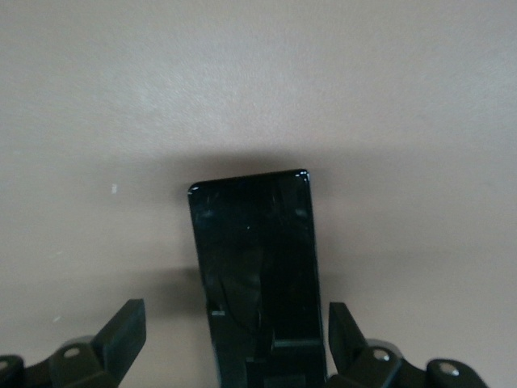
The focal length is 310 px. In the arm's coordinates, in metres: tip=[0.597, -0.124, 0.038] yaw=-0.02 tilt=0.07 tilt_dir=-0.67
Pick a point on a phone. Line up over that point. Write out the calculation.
Phone: pixel (254, 259)
Where the gripper would land: (239, 289)
Offset right in the image ~ 0.009 m
Offset up in the image ~ 0.019 m
Image right, in the arm's axes = (cos(yaw), sin(yaw)) = (cos(-0.02), sin(-0.02)) = (1.000, -0.020)
Image up, in the arm's axes = (-sin(yaw), cos(yaw)) = (0.020, 1.000)
Move = offset right * image right + offset up * image up = 0.009 * (1.000, -0.020) + 0.019 * (0.020, 1.000) = (0.009, 0.019) m
Goal = tip + move = (0.597, -0.124) + (0.009, 0.019) = (0.606, -0.105) m
Length of the move = sqrt(0.009**2 + 0.019**2) = 0.021 m
Already lined up (within 0.02 m)? 0.021 >= 0.02, so no
